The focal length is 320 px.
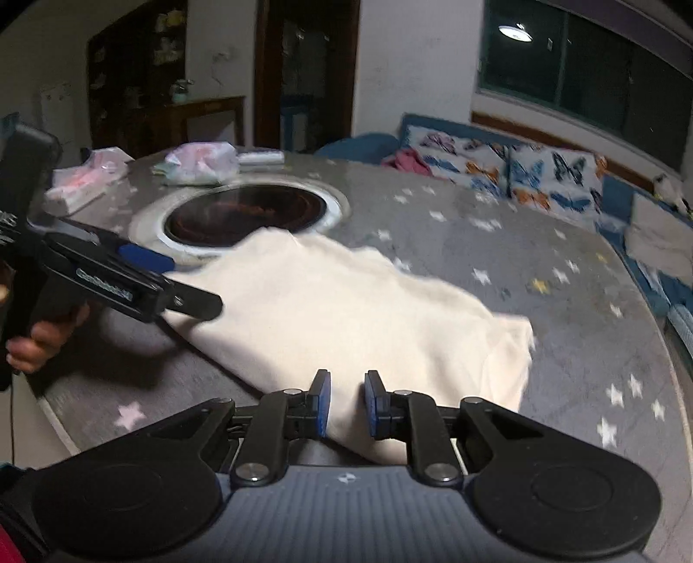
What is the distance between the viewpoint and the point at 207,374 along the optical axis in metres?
0.197

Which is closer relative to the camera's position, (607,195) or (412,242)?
(412,242)

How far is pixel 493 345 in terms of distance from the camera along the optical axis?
0.202m

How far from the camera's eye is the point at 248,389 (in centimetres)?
19.0

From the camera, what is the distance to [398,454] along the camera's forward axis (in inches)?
5.38

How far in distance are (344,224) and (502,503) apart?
0.372m

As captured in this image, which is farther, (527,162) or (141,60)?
(141,60)

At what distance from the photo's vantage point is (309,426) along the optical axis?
3.61 inches

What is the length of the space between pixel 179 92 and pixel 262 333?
2882 millimetres

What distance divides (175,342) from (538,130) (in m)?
2.363

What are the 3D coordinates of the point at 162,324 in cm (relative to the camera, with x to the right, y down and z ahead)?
(-14.8, 2.0, 22.9)

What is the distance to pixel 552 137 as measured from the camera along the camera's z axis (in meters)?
1.671

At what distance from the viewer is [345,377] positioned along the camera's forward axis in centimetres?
16.2

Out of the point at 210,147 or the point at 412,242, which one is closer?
the point at 412,242

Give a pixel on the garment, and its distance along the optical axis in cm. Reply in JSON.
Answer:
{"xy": [346, 303], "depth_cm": 22.9}

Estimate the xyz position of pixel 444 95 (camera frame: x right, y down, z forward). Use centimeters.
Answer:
(61.0, -127.5, 165.0)

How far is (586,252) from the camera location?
0.411 metres

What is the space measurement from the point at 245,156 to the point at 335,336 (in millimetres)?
578
